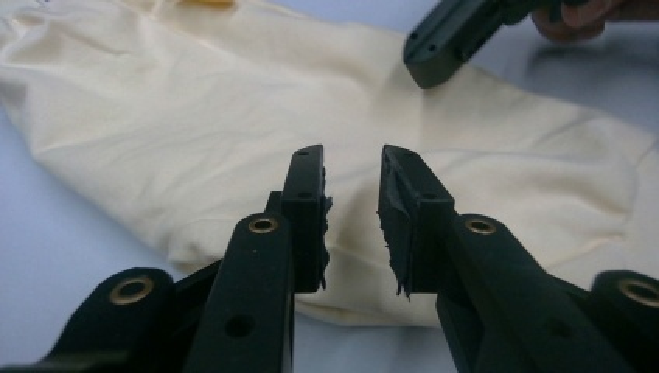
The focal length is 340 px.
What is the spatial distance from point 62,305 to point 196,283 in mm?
110

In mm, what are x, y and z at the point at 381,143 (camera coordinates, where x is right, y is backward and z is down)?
(23, -153, -19)

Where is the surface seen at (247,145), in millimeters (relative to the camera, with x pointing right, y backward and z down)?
(-35, -143, -17)

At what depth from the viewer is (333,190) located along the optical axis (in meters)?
0.123

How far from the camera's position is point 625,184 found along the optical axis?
0.115 m

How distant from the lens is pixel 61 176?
15.1cm

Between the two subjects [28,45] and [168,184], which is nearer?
[168,184]

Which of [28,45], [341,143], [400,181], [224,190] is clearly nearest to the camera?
[400,181]

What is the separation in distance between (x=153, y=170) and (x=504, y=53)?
23.4cm

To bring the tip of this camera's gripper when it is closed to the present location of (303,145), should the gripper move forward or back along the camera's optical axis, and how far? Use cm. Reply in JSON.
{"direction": "forward", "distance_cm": 3.6}

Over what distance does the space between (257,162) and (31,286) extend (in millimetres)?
111

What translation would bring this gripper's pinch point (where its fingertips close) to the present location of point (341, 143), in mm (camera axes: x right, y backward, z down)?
(0, -41, -14)

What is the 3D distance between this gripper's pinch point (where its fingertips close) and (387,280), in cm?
3.9

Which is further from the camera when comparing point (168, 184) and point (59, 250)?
point (59, 250)

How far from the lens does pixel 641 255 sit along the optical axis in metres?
0.103

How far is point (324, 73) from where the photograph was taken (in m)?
0.181

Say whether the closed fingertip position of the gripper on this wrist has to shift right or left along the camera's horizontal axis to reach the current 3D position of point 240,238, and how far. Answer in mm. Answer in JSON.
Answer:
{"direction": "left", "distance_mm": 23}

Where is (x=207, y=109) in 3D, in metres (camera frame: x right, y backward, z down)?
(-0.063, -0.174, -0.040)

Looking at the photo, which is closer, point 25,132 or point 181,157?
point 181,157

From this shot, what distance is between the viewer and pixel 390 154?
100 millimetres

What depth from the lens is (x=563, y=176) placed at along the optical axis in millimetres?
118

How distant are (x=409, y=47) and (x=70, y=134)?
167 millimetres

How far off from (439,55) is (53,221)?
19.6cm

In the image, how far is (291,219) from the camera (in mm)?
79

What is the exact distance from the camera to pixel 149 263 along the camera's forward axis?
14.6 cm

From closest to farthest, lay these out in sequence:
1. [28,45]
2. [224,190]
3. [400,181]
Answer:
[400,181] < [224,190] < [28,45]

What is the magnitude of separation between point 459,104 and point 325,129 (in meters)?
0.070
